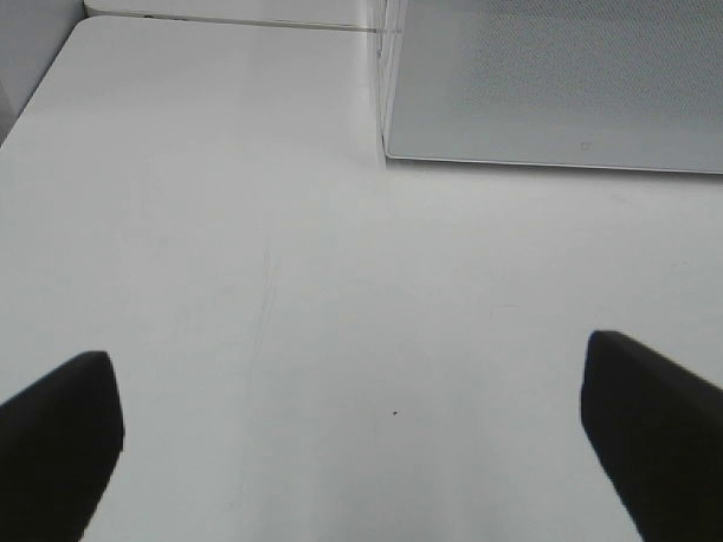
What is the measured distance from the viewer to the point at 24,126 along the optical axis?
0.505m

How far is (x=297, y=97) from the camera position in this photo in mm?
534

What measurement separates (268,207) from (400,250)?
108 mm

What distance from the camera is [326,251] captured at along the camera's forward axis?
0.418 metres

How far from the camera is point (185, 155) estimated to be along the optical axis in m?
0.481

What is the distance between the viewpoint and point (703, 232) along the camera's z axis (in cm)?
43.3

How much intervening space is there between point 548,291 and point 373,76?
281 millimetres

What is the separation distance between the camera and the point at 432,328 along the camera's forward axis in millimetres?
379

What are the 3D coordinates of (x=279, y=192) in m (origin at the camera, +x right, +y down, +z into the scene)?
(-0.064, -0.062, 0.455)

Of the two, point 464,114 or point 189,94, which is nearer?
point 464,114

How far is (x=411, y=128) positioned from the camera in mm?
434

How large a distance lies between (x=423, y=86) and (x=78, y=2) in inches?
18.29

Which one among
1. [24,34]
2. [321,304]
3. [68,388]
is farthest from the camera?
[24,34]

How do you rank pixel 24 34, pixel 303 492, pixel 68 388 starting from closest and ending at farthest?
pixel 68 388 → pixel 303 492 → pixel 24 34

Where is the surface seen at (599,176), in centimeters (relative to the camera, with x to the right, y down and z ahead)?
(19.0, -7.5, 46.8)

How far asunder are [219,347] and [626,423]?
0.294 m

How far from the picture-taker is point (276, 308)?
387 mm

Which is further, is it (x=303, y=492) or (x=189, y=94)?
(x=189, y=94)

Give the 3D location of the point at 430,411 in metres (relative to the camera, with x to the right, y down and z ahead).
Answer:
(0.040, 0.081, 0.344)

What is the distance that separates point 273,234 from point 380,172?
105 mm

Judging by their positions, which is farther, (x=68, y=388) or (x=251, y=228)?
(x=251, y=228)

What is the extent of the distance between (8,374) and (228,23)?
42.7cm

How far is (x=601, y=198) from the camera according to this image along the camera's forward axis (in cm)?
45.3
